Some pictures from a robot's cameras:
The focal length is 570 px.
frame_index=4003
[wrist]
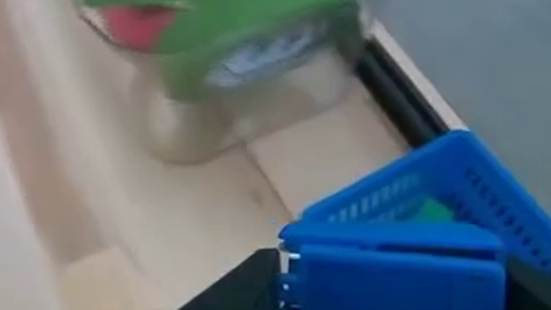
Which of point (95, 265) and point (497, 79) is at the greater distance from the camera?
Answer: Probably point (497, 79).
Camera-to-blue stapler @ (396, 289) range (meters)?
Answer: 0.091 metres from the camera.
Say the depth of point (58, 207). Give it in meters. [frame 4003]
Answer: Approximately 0.335 metres.
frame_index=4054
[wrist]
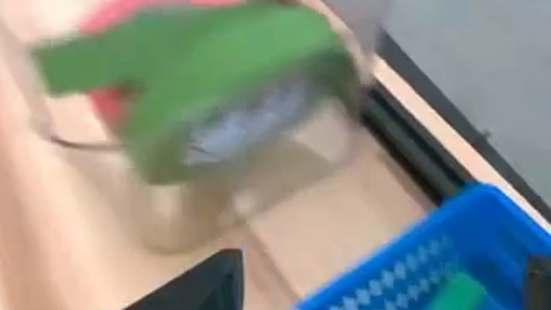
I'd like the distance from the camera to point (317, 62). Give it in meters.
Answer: The camera is 0.257 metres from point (317, 62).
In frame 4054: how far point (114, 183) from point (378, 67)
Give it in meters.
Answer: About 0.185 metres.
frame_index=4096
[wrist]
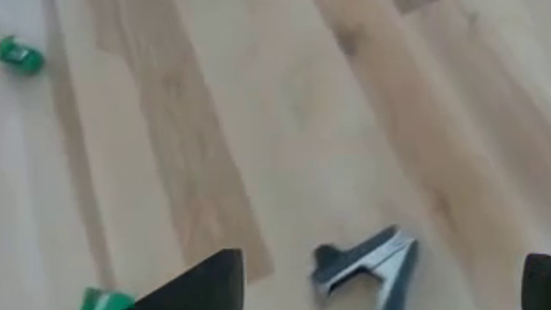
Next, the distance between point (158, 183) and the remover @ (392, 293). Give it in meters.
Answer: Estimated: 0.166 metres.
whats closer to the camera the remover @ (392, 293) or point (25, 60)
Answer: I'd say the remover @ (392, 293).
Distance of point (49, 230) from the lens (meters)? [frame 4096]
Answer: Approximately 0.369 metres.
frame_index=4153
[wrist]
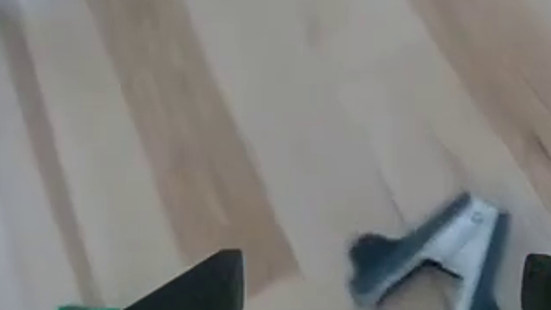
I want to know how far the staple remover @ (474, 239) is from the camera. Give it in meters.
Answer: Around 0.175 metres.
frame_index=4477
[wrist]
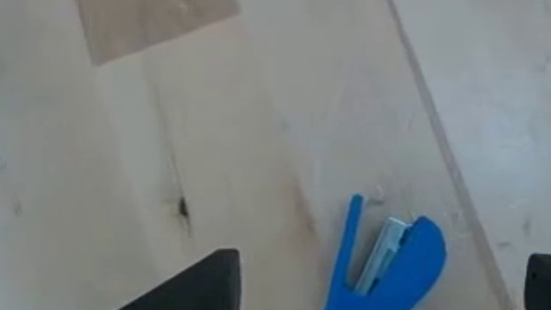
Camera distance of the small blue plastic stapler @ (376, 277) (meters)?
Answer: I'd estimate 0.139 metres.
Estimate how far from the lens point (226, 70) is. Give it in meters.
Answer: It's 0.169 metres away.
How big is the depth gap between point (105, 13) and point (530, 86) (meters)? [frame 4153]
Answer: It's 0.111 metres farther away.
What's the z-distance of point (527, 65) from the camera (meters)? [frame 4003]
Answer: Roughly 1.640 metres.
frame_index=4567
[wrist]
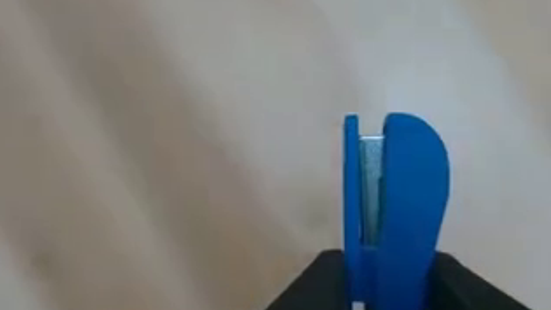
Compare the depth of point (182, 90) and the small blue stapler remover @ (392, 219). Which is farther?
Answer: Point (182, 90) lies farther out.
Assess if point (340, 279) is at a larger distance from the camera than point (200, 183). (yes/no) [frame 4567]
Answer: no
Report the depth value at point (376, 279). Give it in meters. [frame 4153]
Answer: Point (376, 279) sits about 0.176 metres away.
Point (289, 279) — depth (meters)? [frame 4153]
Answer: Estimated at 0.215 metres.
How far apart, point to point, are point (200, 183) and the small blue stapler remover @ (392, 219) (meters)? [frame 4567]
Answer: approx 0.107 metres
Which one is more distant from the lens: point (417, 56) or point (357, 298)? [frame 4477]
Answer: Point (417, 56), by depth.
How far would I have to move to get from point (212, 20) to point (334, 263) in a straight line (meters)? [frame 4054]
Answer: approx 0.138 metres
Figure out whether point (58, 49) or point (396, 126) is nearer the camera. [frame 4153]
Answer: Going with point (396, 126).
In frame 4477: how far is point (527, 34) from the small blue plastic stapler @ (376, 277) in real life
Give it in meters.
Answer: roughly 0.082 metres
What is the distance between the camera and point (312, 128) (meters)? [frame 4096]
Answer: Looks like 0.337 metres.
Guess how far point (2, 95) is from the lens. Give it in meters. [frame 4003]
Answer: Roughly 0.378 metres.
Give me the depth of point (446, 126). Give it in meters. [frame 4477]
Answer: The camera is 0.156 metres from point (446, 126).
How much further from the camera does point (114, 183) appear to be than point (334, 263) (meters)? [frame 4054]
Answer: About 0.049 metres further away.
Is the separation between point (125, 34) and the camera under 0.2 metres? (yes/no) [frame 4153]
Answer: no
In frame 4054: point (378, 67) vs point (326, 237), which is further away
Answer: Point (378, 67) lies farther out.
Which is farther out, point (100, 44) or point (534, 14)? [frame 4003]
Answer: The more distant is point (534, 14).
